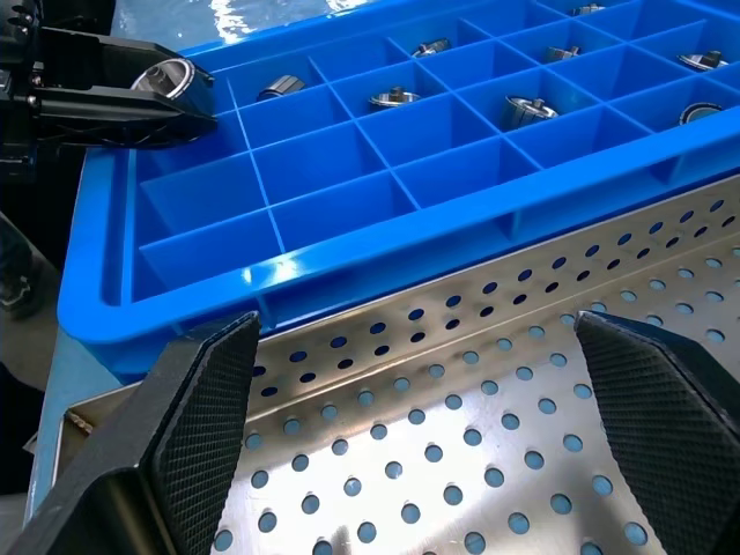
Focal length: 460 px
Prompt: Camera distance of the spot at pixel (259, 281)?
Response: ~13.6 centimeters

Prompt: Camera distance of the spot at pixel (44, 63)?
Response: ~19.8 centimeters

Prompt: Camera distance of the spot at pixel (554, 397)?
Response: ~16.2 centimeters

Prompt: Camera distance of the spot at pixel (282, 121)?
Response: ~23.9 centimeters

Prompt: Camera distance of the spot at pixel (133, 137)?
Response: ~19.5 centimeters

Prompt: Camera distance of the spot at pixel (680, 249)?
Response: ~18.6 centimeters

